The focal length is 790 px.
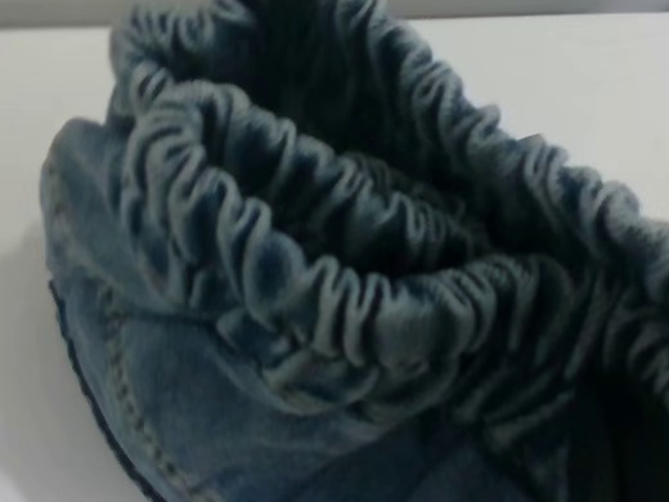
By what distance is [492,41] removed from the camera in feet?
1.596

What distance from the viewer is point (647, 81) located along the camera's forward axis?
52.9cm

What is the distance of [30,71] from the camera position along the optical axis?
0.398 metres

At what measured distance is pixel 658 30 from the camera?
0.562m

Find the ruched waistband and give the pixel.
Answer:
(363, 279)

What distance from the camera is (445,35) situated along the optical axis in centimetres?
48.0

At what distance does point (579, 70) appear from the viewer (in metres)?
0.505

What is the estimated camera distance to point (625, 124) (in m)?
0.501
